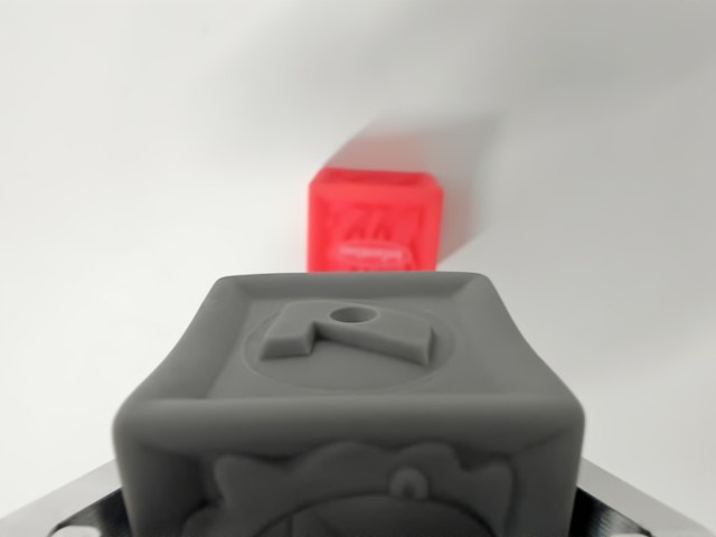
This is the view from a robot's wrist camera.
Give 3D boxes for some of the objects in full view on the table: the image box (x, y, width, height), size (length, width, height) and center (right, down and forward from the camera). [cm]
1. red toy block: [308, 168, 135, 104]; [5.3, 3.7, 5.1]; [0.7, -2.3, 25.5] cm

